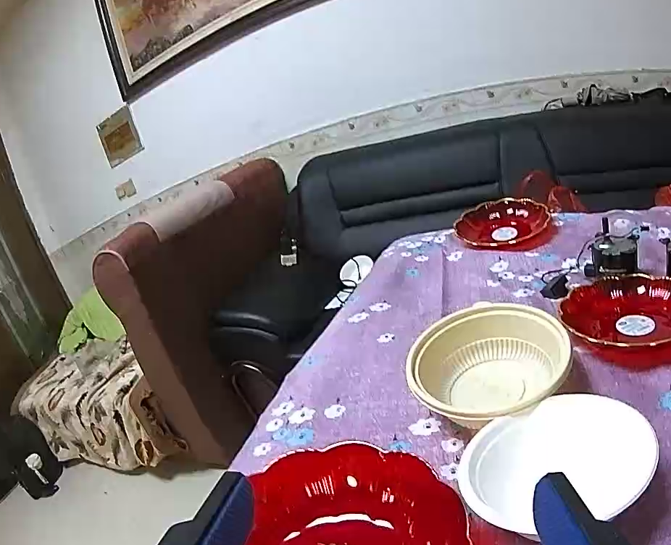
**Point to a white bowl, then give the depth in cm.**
(556,457), 27cm

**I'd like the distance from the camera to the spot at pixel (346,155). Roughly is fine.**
177cm

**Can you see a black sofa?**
Yes

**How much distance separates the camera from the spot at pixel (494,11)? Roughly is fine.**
146cm

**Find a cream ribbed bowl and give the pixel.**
(490,370)

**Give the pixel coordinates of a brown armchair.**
(179,276)

